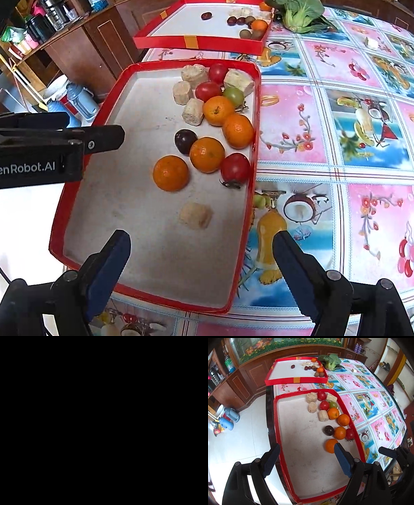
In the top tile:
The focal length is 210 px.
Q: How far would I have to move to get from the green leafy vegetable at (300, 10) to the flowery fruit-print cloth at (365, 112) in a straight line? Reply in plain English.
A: Straight line: 24.4 centimetres.
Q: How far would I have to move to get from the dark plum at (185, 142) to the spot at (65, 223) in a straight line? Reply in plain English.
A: Straight line: 17.3 centimetres.
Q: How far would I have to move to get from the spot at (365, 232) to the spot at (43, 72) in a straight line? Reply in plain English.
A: Straight line: 227.7 centimetres.
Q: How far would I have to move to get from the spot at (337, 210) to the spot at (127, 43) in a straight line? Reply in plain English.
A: Straight line: 154.6 centimetres.
